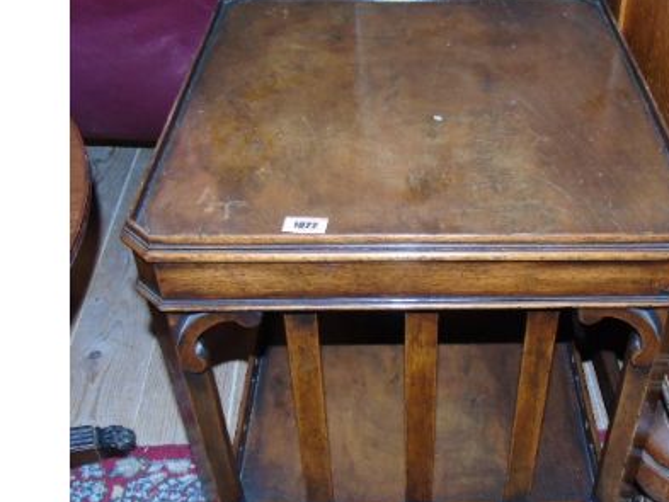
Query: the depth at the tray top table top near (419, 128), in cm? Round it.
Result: Around 123 centimeters.
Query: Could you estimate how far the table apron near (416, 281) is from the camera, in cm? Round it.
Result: The camera is 113 centimeters from the table apron near (416, 281).
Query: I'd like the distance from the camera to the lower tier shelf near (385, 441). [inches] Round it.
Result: It's roughly 57 inches from the lens.
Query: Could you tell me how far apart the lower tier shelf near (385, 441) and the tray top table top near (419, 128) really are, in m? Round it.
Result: approx 0.39 meters
